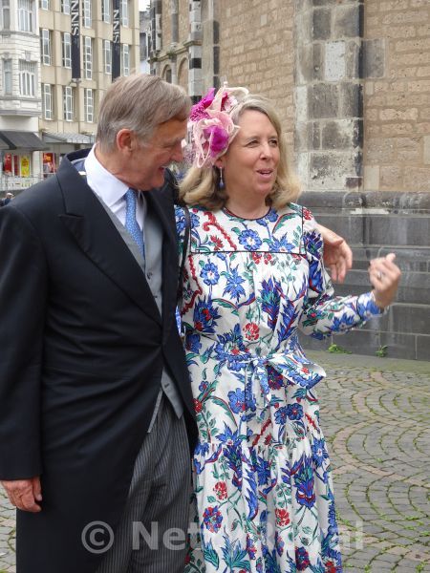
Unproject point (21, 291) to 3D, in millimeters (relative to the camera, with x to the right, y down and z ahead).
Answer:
(-541, 15, 2602)

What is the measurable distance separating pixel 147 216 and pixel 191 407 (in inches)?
24.5

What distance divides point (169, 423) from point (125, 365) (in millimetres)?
292

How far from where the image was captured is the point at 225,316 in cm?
310

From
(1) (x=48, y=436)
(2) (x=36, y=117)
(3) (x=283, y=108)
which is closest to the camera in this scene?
(1) (x=48, y=436)

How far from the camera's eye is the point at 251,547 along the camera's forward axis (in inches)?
120

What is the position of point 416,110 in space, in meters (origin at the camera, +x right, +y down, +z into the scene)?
(2.12, -1.86, 9.79)

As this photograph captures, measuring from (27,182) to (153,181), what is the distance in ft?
148

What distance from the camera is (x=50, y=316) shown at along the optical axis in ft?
8.79

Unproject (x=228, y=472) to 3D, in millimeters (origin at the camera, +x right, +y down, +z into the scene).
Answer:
(46, 613, 3066)

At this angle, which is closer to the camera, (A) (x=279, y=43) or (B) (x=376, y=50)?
(B) (x=376, y=50)

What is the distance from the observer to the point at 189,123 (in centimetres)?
329

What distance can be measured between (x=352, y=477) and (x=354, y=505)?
490 mm

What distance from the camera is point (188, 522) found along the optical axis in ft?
9.95

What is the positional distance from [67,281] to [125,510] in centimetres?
71

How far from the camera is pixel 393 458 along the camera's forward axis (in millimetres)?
5910

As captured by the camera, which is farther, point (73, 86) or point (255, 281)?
point (73, 86)

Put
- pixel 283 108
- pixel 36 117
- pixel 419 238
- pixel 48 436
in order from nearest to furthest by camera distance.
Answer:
pixel 48 436 < pixel 419 238 < pixel 283 108 < pixel 36 117

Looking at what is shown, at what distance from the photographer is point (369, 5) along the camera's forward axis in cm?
1003

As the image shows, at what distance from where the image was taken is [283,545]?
3092 mm

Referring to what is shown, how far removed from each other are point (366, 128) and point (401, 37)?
1015 mm

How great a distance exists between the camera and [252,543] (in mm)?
3051

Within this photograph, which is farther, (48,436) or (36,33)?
(36,33)
